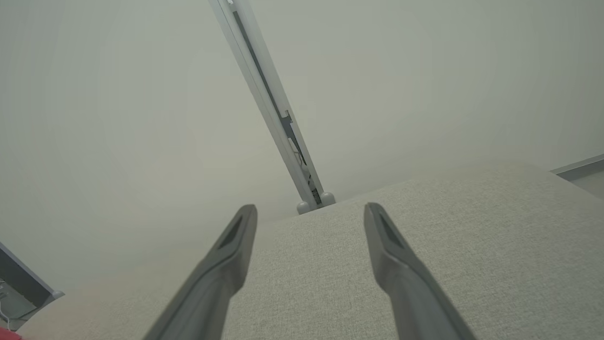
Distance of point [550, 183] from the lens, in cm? roughly 34.0 cm
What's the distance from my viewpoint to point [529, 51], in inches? roughly 24.2 in
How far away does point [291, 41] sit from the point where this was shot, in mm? roughly 623 mm
